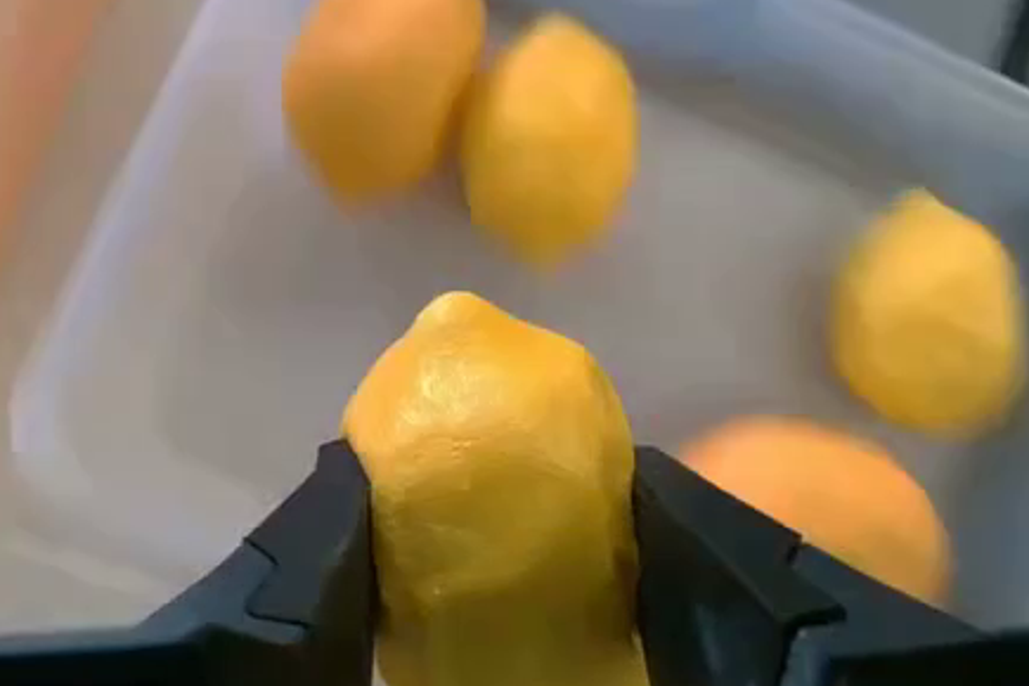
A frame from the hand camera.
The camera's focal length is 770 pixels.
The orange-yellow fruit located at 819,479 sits 7.8 inches from the camera.
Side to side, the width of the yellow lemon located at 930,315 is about 2.3 inches.
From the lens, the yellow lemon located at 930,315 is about 8.4 inches away.
